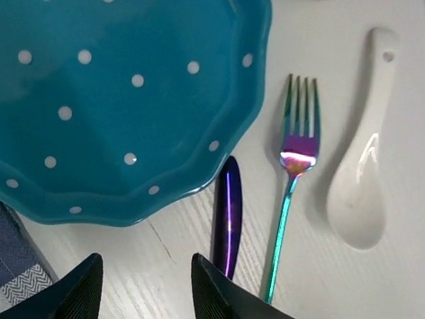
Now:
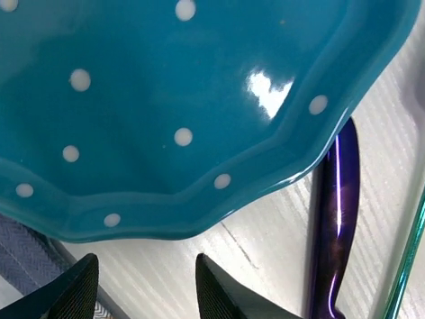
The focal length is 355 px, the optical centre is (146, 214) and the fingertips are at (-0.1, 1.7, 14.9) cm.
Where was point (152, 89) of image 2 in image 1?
[112, 125]
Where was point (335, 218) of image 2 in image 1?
[227, 226]
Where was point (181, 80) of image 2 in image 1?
[132, 122]
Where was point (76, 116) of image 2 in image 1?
[58, 136]
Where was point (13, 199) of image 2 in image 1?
[4, 188]
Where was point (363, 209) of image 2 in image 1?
[246, 223]
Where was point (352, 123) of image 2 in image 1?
[236, 164]
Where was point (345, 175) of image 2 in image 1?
[233, 196]
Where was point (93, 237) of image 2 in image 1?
[60, 220]
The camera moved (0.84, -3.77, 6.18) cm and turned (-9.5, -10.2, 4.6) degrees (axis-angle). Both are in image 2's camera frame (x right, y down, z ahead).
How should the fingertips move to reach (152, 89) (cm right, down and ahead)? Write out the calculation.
Same point in image 1: (112, 125)
Lens distortion: small
With the camera's turn undone = (112, 125) rotated by (9.5, 10.2, -4.6) degrees = (165, 60)
Disparity in y = 60 - 89 = -29 px
Pixels from centre = 60 - 214 = -154 px
Depth = (focal length * move down - pixels from centre * move ahead) / disparity = (355 * (-3.77) - (-154) * 6.18) / (-29) = (-1338.35 - (-951.72)) / (-29) = -386.63 / (-29) = 13.3 cm
Right of the camera = (x - centre x) * depth / focal length = (152 - 146) * 13.3 / 355 = 0.2 cm
Down from the camera = (y - centre y) * depth / focal length = (89 - 214) * 13.3 / 355 = -4.7 cm
Offset = (right, down, depth) - fingertips = (0.2, -4.7, 13.3) - (-0.1, 1.7, 14.9) = (0.3, -6.4, -1.6) cm
Would the fingertips close on that exact spot? no
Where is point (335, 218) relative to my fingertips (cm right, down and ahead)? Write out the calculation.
Same point in image 1: (227, 226)
Lens distortion: small
With the camera's turn undone = (227, 226) rotated by (9.5, 10.2, -4.6) degrees = (297, 156)
Disparity in y = 156 - 218 = -62 px
Pixels from centre = 156 - 214 = -58 px
Depth = (focal length * move down - pixels from centre * move ahead) / disparity = (355 * (-3.77) - (-58) * 6.18) / (-62) = (-1338.35 - (-358.44)) / (-62) = -979.91 / (-62) = 15.8 cm
Right of the camera = (x - centre x) * depth / focal length = (335 - 146) * 15.8 / 355 = 8.4 cm
Down from the camera = (y - centre y) * depth / focal length = (218 - 214) * 15.8 / 355 = 0.2 cm
Offset = (right, down, depth) - fingertips = (8.4, 0.2, 15.8) - (-0.1, 1.7, 14.9) = (8.5, -1.5, 0.9) cm
Would the fingertips close on that exact spot? no
